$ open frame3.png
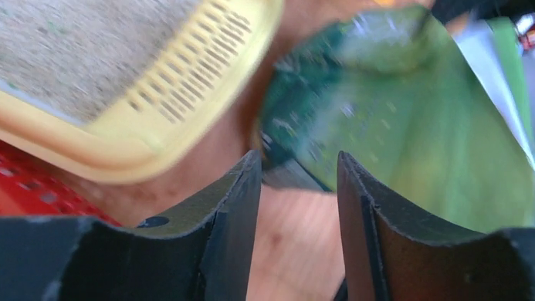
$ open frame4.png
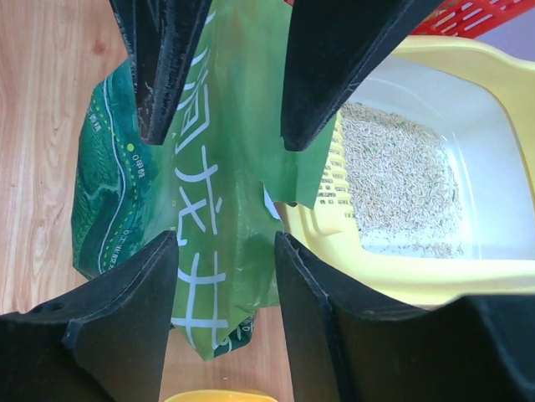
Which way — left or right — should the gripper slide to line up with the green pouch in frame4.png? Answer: left
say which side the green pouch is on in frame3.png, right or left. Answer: right
